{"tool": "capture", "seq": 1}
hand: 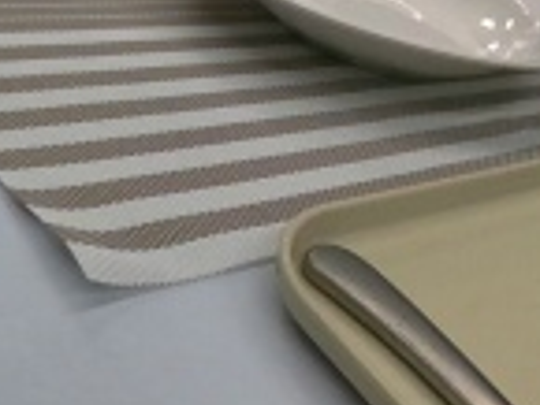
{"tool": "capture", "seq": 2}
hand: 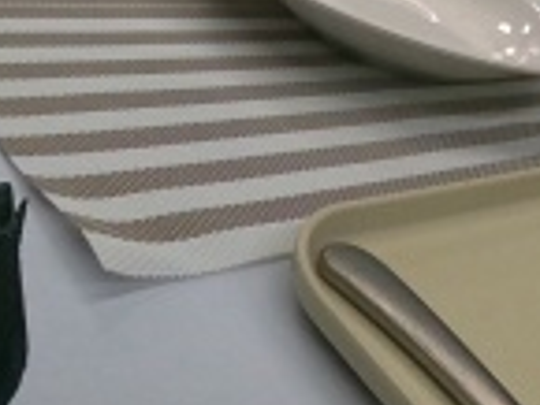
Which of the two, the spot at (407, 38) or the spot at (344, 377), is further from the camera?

the spot at (407, 38)

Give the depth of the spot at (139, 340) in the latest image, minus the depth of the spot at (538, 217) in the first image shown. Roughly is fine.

-101mm

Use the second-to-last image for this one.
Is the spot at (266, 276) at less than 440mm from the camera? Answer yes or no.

yes

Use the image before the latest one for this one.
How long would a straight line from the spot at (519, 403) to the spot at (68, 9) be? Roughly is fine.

243mm

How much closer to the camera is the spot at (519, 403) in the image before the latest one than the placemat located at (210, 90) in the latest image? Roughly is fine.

95mm

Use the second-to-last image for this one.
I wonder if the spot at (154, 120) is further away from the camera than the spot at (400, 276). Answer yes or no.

yes

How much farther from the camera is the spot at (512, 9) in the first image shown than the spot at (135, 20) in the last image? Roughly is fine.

92mm

